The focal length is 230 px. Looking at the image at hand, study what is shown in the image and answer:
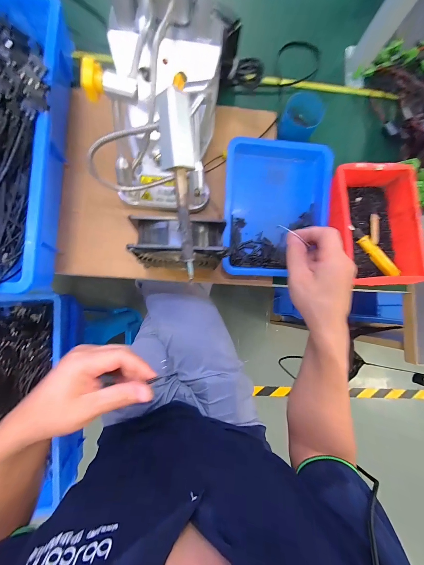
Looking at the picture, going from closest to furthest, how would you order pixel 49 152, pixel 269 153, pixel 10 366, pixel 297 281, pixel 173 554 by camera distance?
pixel 173 554
pixel 297 281
pixel 49 152
pixel 269 153
pixel 10 366

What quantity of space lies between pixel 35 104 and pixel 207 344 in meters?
0.454

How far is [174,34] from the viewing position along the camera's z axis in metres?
0.307

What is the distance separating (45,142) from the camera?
0.313 m

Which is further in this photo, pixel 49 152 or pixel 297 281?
pixel 49 152

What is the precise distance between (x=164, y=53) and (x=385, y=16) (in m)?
0.384

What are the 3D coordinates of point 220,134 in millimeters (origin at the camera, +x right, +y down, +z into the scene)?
(15, -265, 411)

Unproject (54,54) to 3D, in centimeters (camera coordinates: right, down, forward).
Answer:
(-22.9, -33.0, 33.3)

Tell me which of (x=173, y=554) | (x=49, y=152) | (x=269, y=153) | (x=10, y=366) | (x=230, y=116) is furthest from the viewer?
(x=10, y=366)

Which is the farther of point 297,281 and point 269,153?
point 269,153

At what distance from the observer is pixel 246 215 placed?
0.400m

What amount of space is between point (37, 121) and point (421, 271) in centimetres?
60.0

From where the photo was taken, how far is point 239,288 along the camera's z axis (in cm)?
114.2

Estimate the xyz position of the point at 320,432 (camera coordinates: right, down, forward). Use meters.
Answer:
(0.148, 0.204, 0.307)

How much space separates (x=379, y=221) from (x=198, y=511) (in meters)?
0.499

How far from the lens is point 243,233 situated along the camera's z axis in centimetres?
40.2

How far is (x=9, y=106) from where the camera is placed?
1.009 feet

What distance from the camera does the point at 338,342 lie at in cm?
27.9

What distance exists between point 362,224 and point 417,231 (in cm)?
7.7

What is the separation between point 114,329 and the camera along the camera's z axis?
31.89 inches

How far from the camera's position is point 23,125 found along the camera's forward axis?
1.049 ft

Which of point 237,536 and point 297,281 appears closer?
point 237,536

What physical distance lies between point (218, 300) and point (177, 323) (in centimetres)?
70.8
